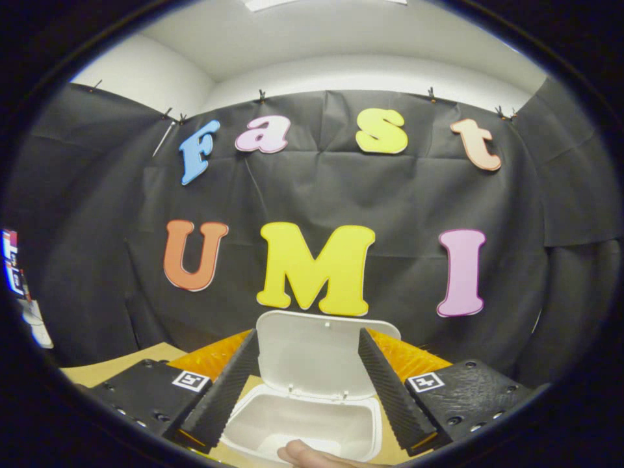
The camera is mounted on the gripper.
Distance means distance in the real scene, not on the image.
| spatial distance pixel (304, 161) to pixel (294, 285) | 46.1 cm. |
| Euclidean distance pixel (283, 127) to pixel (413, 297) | 82.2 cm. |
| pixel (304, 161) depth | 67.1 cm. |
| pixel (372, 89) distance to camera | 68.9 cm. |
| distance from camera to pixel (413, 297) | 51.3 cm. |
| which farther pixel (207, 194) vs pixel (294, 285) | Pixel (207, 194). |
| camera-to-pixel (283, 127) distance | 72.0 cm. |
